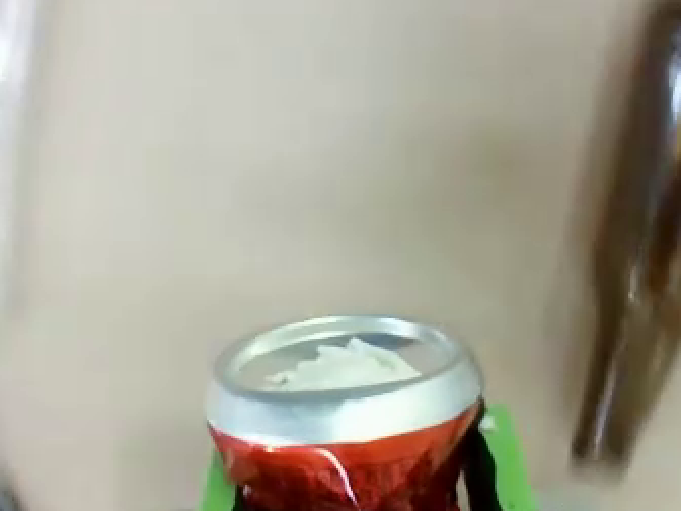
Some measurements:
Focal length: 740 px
Now find how far the surface at (x=150, y=355) is from the dented red metal can at (x=341, y=398). (in mm)
Answer: 225 mm
Now find how far the surface at (x=128, y=116) is from the surface at (x=647, y=165). (in mm)
Answer: 205 mm
Now find how far the surface at (x=657, y=71) is from the surface at (x=84, y=159). (in mm)
Answer: 233 mm
Now find how far the surface at (x=313, y=430) is from the surface at (x=300, y=120). (in mm)
Answer: 181 mm
Tell me the distance from the viewpoint to the surface at (x=300, y=120). (in mm)
Answer: 280 mm
Depth of the surface at (x=313, y=430) from the viewer, in mm?
Answer: 119 mm
The dented red metal can at (x=341, y=398) is how far from the camera, in mm?
Answer: 121 mm
Which one is farther, camera-wise: the surface at (x=647, y=165) or the surface at (x=150, y=355)?
Answer: The surface at (x=150, y=355)
